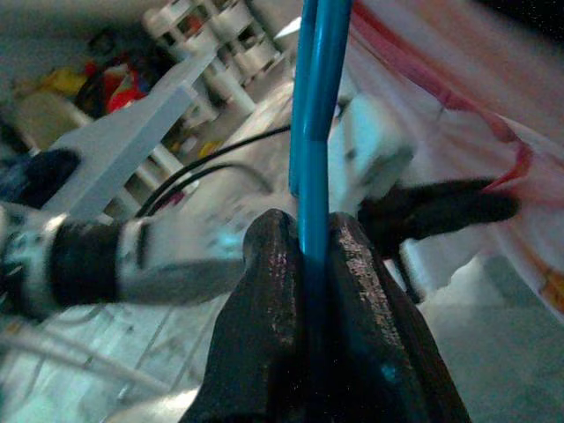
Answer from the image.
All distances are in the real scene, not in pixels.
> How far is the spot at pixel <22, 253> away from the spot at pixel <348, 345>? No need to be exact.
24 cm
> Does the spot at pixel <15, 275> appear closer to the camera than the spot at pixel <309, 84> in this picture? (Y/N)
N
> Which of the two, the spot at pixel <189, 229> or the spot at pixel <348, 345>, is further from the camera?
the spot at pixel <189, 229>
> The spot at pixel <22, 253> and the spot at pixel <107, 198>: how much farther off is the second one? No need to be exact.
40 cm
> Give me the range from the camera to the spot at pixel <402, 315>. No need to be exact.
6 cm
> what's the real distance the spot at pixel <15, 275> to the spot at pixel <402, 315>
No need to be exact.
25 cm
